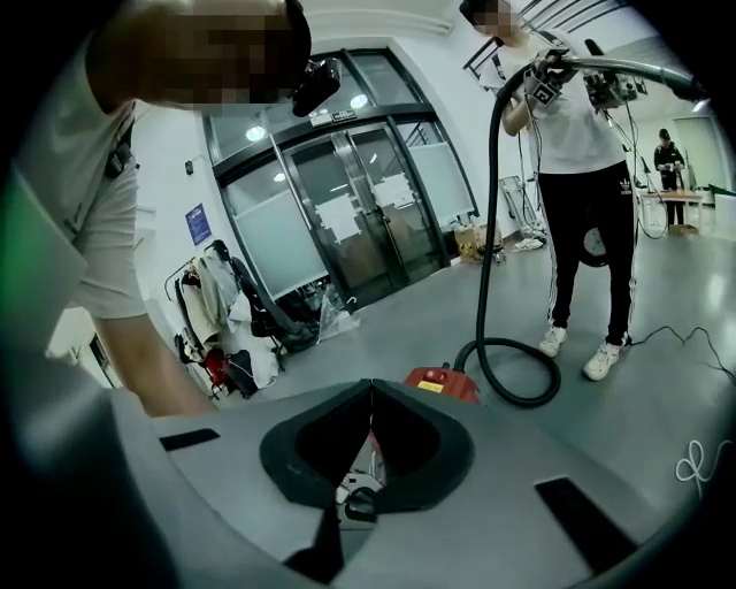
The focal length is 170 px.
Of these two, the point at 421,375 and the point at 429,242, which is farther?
the point at 429,242

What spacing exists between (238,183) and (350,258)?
1889 millimetres

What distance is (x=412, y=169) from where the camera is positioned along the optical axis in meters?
2.143

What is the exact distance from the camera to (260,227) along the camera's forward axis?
1955mm

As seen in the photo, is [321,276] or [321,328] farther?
[321,276]

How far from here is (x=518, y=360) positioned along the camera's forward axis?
2.296 feet

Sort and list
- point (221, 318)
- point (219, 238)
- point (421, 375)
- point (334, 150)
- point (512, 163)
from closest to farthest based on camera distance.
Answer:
point (421, 375) → point (221, 318) → point (219, 238) → point (334, 150) → point (512, 163)

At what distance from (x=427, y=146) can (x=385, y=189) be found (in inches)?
43.47

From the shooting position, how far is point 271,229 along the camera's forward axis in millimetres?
1995

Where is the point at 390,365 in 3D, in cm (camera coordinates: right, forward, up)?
(13.3, 112.2, -48.0)

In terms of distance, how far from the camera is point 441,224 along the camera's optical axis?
2.465m

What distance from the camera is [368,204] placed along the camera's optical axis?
7.052 ft

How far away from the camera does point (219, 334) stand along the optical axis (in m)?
1.495

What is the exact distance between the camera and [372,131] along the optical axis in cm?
194.8

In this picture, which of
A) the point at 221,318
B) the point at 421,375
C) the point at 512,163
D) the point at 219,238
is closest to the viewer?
the point at 421,375

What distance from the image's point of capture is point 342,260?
2246 mm

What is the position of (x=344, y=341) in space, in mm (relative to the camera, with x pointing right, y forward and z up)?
(-264, 1708, -474)

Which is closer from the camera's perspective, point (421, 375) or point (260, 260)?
point (421, 375)

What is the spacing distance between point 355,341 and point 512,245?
268.7 cm

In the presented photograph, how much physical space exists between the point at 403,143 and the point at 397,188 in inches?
28.77

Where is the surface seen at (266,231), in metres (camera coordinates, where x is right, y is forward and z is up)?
(-1.345, 1.983, 0.802)

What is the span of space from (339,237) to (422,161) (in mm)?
1730

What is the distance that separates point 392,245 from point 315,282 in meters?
1.168
